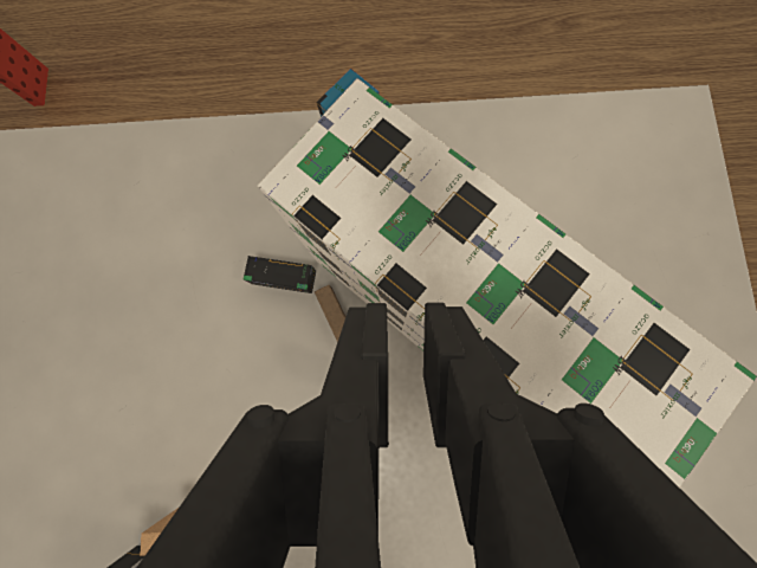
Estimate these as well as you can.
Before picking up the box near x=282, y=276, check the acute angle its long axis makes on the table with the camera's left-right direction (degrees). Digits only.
9

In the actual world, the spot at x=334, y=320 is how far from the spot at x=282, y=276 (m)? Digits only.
0.059

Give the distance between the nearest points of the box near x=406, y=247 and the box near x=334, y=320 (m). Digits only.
0.010

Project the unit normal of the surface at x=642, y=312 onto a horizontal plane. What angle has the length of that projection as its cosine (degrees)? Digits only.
90

